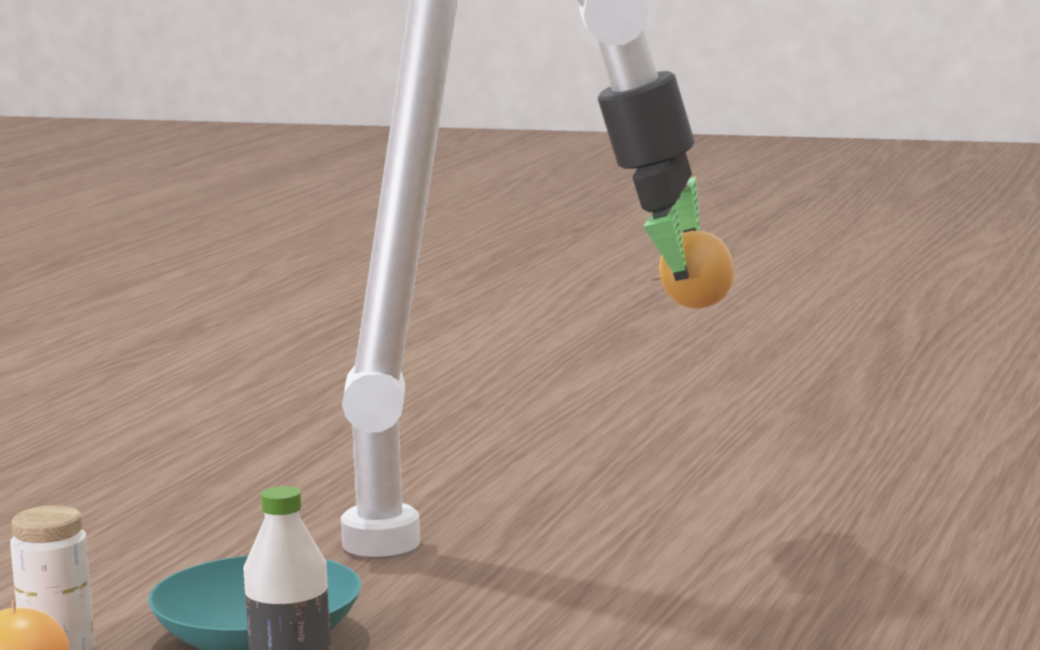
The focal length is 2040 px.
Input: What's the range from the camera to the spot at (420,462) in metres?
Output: 2.2 m
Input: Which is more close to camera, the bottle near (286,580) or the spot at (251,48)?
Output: The bottle near (286,580)
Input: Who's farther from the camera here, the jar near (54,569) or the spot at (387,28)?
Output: The spot at (387,28)
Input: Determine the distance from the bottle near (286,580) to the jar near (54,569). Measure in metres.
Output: 0.3 m
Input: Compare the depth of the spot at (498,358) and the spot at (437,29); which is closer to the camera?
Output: The spot at (437,29)
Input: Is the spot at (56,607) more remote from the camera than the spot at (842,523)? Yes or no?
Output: No
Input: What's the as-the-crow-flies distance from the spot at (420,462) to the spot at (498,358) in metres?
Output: 0.5 m
